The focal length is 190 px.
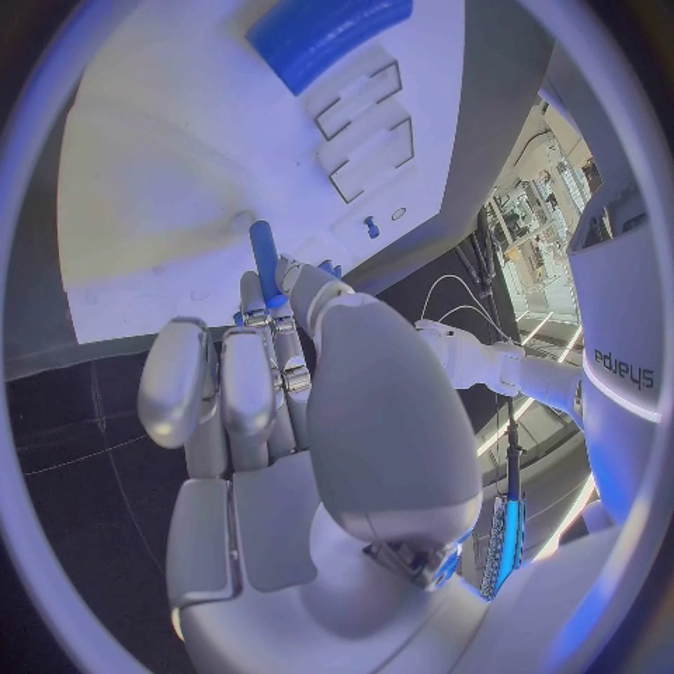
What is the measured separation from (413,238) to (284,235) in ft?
0.936

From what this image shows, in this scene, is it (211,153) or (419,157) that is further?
(419,157)

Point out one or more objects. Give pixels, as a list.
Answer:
- blue peg (266, 260)

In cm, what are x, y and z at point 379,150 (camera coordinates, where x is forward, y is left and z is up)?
(11.0, -3.6, 10.8)

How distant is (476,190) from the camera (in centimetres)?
24.9

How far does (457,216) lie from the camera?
335 millimetres

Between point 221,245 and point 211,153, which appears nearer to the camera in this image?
point 211,153

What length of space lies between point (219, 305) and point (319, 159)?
200 mm

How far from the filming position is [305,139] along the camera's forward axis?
3.91 inches

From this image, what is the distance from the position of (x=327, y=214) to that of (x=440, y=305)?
25.58 inches

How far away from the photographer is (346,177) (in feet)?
0.395

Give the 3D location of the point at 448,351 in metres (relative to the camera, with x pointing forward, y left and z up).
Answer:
(0.333, -0.235, -0.025)

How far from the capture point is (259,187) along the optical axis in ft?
0.384

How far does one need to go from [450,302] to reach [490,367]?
33.6 centimetres

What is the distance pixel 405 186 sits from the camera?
0.590 feet

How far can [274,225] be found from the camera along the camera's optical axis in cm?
16.1

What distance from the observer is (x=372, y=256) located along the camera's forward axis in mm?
345

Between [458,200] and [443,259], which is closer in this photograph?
[458,200]
